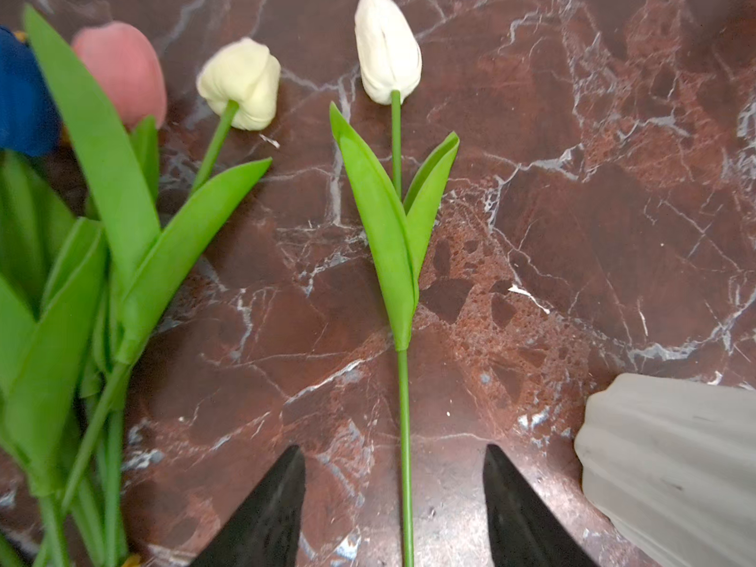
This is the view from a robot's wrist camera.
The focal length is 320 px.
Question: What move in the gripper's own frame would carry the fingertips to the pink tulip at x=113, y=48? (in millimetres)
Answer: In the end effector's own frame, reaching the pink tulip at x=113, y=48 takes a move of 122 mm left, 111 mm up and 109 mm forward.

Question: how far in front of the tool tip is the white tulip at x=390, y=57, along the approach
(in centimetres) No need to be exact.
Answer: 14 cm forward.

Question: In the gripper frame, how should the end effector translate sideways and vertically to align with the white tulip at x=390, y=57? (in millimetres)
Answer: It's 1 mm right and 111 mm up in the gripper's frame.

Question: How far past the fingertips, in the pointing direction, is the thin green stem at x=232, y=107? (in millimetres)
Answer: 116 mm more.

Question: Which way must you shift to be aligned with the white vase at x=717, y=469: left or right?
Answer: Should be right.

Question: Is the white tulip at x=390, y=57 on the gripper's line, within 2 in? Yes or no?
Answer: No

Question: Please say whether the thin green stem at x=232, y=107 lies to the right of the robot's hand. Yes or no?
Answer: No

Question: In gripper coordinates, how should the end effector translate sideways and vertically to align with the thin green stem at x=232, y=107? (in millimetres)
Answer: It's 77 mm left and 90 mm up.

